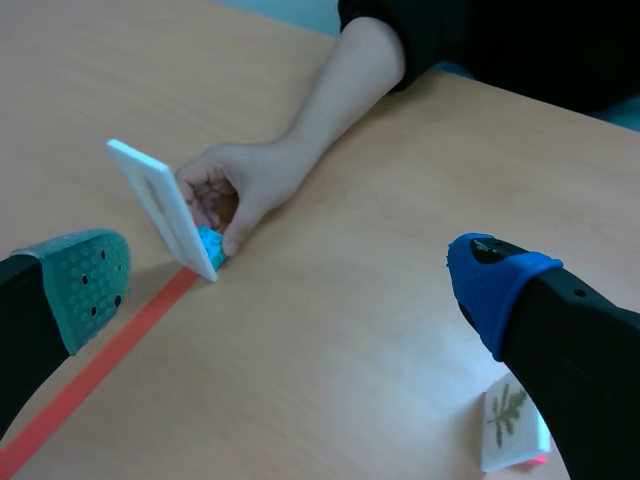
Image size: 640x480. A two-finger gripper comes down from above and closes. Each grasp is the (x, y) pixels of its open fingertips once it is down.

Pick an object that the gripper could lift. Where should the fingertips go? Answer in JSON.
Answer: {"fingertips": [[111, 167], [205, 206]]}

